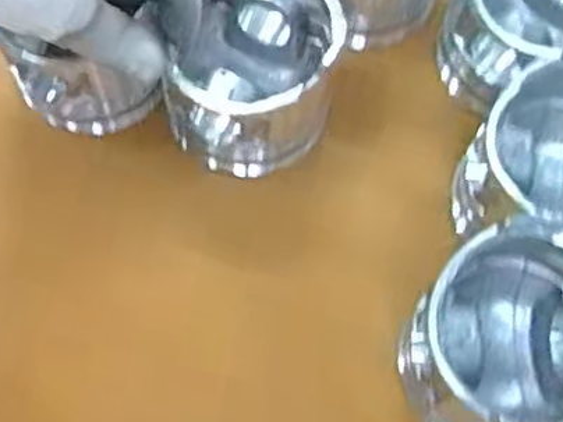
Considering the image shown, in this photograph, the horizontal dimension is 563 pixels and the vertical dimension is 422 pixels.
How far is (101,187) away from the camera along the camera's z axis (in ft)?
1.491

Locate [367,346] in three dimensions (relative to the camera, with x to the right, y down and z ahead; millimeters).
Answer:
(43, 68, 424)

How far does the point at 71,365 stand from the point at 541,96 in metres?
0.274

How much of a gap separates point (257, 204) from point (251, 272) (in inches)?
1.47

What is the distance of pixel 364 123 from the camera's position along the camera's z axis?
467mm

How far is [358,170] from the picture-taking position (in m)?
0.458

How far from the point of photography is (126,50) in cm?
37.2

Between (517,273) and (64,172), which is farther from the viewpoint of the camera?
(64,172)

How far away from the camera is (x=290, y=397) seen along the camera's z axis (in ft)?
1.368

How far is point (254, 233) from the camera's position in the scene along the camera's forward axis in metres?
0.444

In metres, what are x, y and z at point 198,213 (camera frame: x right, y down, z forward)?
(-0.044, 0.002, 0.447)

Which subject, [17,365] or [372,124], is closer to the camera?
[17,365]

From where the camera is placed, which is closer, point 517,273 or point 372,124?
point 517,273

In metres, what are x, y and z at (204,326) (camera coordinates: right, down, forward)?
(-0.040, 0.060, 0.430)

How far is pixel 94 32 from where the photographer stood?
0.361 meters

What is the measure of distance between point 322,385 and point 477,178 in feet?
0.416

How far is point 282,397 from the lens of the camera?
41.7cm

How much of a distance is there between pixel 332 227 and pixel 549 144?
11.8 centimetres

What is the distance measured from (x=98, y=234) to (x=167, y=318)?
60 millimetres

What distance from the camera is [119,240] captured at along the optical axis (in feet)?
1.461

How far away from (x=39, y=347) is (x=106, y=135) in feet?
0.397
